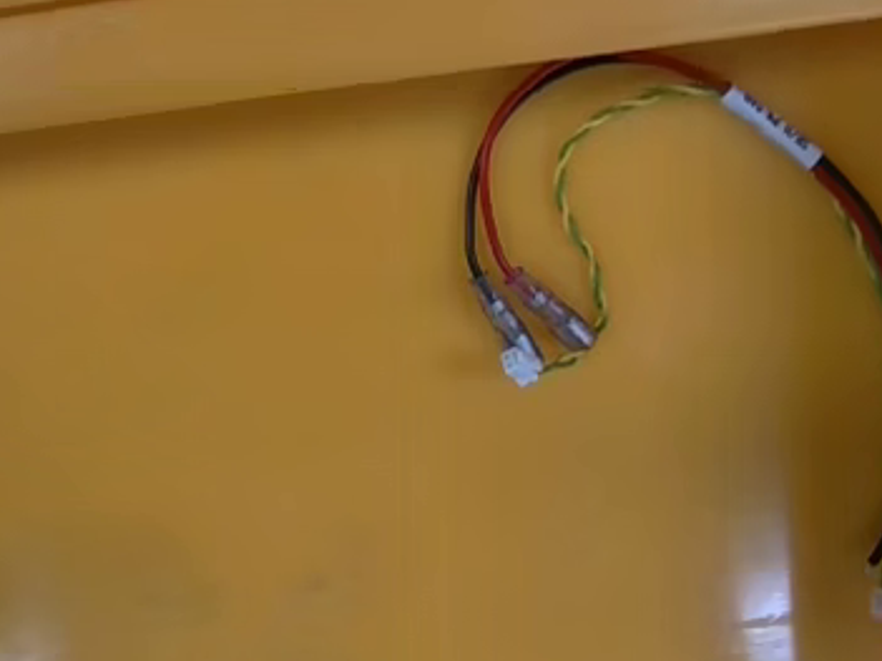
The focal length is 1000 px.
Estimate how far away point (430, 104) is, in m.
0.20
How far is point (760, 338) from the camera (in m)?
0.21
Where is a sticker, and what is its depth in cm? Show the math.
Pixel: (740, 104)
Edge pixels: (726, 92), (818, 162)
Size in pixels = sqrt((818 - 726)^2 + (162 - 92)^2) = 116 px
True size ≈ 2.4 cm
Depth = focal length * true size / size in pixels = 1000 * 2.4 / 116 = 20.7 cm
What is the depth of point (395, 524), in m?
0.22
